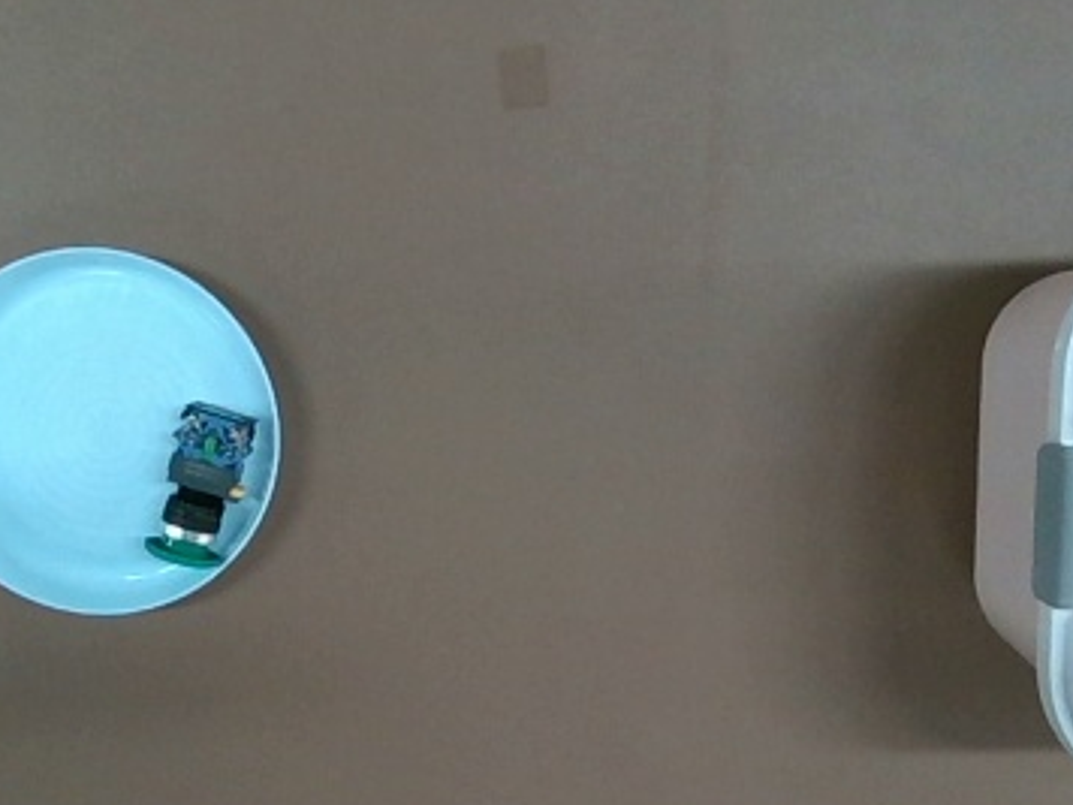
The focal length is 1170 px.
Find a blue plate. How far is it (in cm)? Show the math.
Position in the image: (64, 369)
Edge pixels: (94, 248), (94, 613)
Size in the image = 613 - 248 = 365 px
Actual size: about 18.4 cm
Depth = focal length * actual size / size in the image = 1170 * 18.4 / 365 = 59.0 cm
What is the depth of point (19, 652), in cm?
61.6
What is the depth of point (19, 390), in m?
0.59
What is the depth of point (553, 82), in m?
0.57
